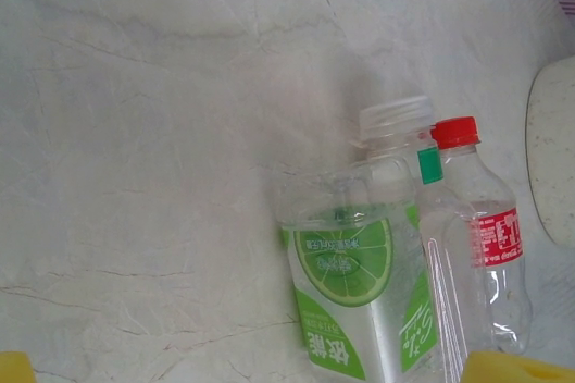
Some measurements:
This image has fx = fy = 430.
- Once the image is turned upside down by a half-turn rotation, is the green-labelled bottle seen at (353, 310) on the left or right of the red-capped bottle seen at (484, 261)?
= right
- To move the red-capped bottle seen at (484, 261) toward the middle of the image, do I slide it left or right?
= left
